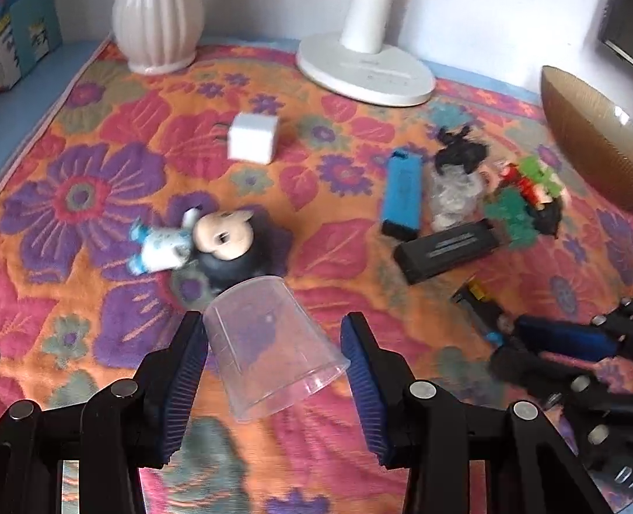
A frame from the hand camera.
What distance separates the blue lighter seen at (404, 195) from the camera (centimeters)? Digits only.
22.9
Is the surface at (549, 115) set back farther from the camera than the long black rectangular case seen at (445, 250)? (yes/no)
yes
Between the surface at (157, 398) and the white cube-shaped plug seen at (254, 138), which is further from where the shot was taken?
white cube-shaped plug seen at (254, 138)
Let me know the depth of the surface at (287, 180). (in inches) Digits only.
9.2
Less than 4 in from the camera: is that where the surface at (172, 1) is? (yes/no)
no
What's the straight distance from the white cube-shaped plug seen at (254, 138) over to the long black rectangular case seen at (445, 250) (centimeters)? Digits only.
14.0
